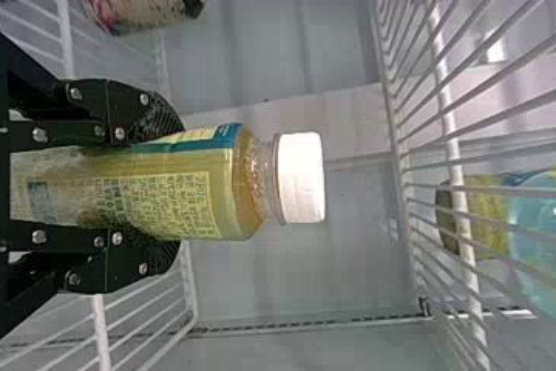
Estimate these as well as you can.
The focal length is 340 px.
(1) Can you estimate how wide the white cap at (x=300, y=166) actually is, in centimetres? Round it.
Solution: 2 centimetres or so.
